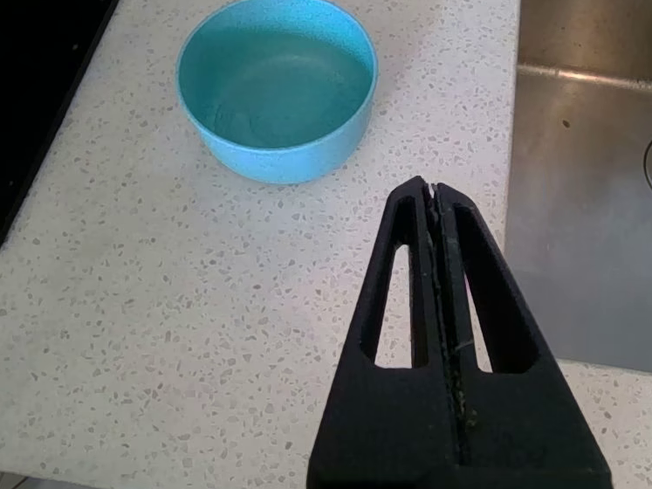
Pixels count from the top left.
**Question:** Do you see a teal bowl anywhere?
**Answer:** Yes

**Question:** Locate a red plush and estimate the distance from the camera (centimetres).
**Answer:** No red plush in view, so I can't say.

